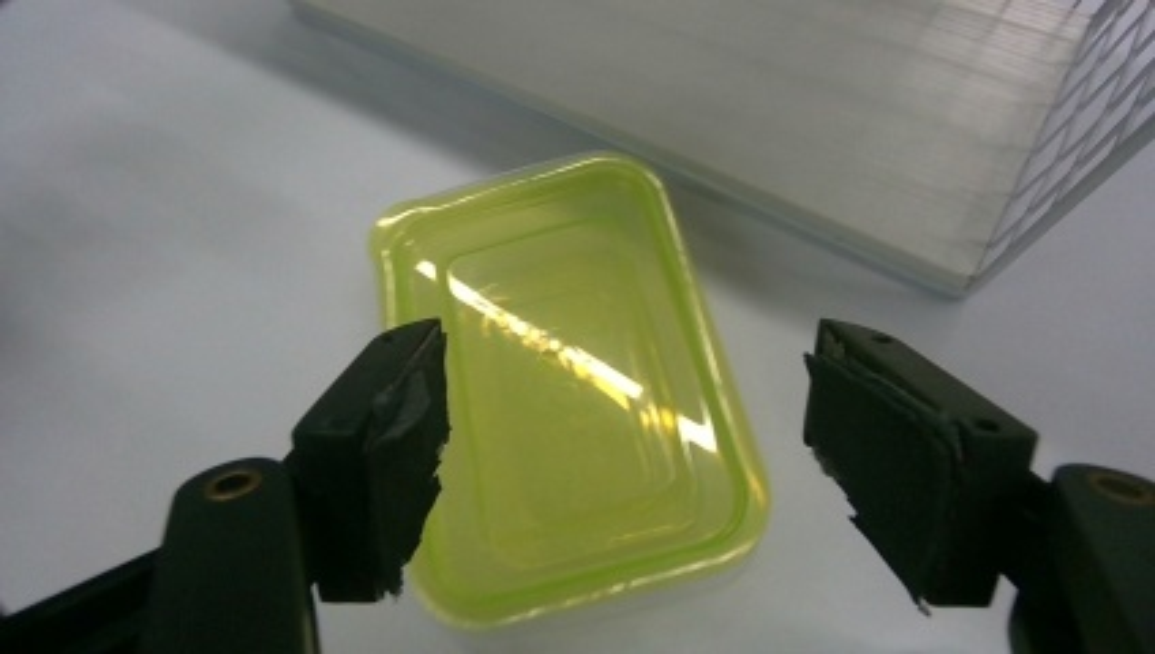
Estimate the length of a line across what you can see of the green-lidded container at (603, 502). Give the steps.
True size: about 15.0 cm
Edge pixels: (496, 180), (607, 596)
Size in pixels = sqrt((607 - 496)^2 + (596 - 180)^2) = 431 px
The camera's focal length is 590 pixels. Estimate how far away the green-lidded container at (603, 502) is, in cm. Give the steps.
Depth = focal length * true size / size in pixels = 590 * 15.0 / 431 = 20.5 cm
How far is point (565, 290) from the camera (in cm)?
22.1
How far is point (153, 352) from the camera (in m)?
0.277
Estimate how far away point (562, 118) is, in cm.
29.5
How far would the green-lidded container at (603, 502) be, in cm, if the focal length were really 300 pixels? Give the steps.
Depth = focal length * true size / size in pixels = 300 * 15.0 / 431 = 10.4 cm
